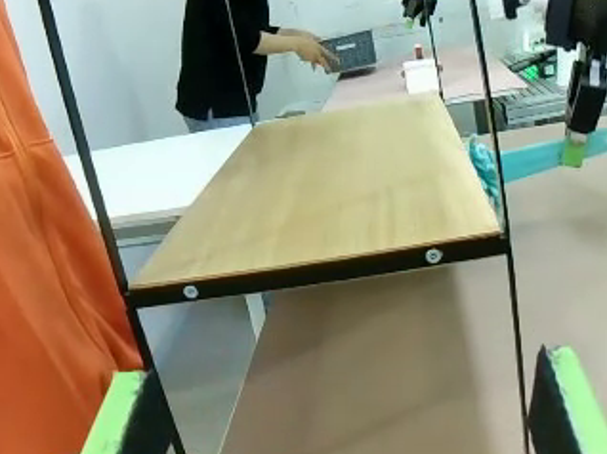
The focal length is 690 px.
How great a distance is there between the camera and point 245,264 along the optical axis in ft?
1.180

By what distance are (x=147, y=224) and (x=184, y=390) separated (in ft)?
3.943

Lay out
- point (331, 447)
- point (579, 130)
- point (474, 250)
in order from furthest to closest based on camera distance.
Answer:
point (579, 130) → point (331, 447) → point (474, 250)

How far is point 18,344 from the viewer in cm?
52.5

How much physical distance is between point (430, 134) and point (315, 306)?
0.219m

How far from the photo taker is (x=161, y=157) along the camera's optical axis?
4.823 feet

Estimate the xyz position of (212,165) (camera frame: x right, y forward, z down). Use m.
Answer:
(-0.173, 1.307, -0.117)

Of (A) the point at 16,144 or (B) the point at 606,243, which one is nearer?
(A) the point at 16,144

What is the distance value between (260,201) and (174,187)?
0.762 m

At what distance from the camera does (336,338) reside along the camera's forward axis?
600 mm

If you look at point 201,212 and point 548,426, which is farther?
point 201,212

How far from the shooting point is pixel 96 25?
2534 millimetres

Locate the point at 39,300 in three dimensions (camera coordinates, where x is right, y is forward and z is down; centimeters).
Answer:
(-22.3, 55.5, 6.5)

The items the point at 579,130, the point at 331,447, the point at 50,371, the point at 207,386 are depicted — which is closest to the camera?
the point at 331,447

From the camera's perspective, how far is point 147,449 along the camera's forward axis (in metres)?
0.129

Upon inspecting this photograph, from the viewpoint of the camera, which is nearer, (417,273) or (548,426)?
(548,426)

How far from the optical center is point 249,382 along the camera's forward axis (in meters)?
0.555

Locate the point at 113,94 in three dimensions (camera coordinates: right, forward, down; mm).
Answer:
(-752, 2628, -518)

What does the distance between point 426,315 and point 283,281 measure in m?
0.279

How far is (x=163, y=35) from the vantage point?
10.573ft

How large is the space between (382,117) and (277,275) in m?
0.307

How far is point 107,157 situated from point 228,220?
1.249m

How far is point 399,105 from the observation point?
25.53 inches
